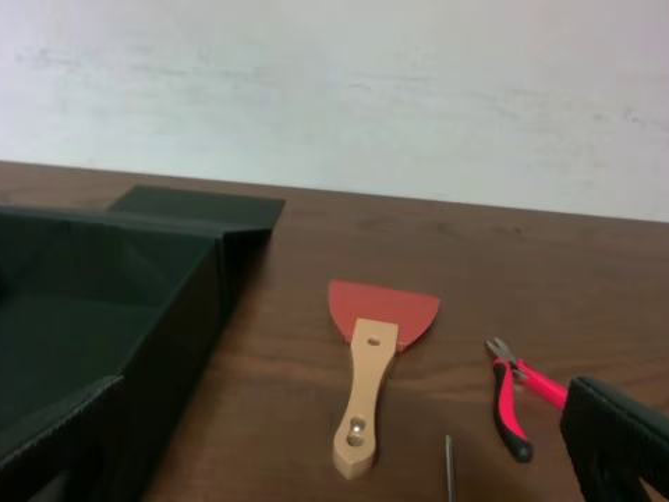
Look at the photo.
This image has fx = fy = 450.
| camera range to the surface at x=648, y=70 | 51.0cm |
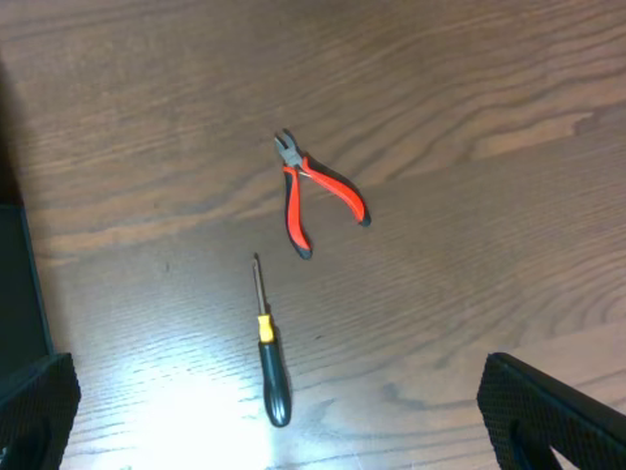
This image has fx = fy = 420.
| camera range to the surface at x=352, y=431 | 39.4cm |
